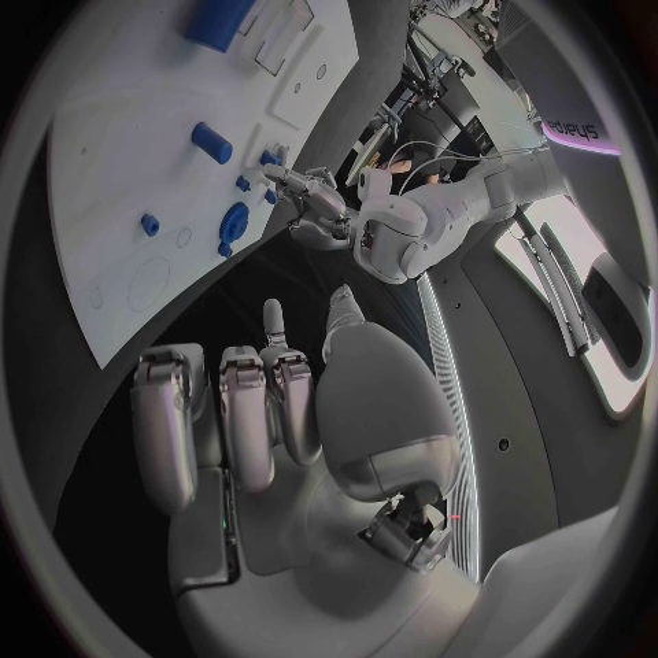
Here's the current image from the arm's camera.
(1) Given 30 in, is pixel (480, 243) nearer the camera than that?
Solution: nope
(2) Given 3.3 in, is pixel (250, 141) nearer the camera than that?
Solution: nope
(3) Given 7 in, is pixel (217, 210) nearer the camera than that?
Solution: nope
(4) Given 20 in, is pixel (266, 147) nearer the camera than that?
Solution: yep
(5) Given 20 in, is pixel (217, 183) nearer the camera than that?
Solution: yep
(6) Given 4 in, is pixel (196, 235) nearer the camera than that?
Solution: nope
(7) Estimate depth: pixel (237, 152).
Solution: 6.8 in
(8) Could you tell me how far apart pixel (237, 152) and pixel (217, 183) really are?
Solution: 1.5 in
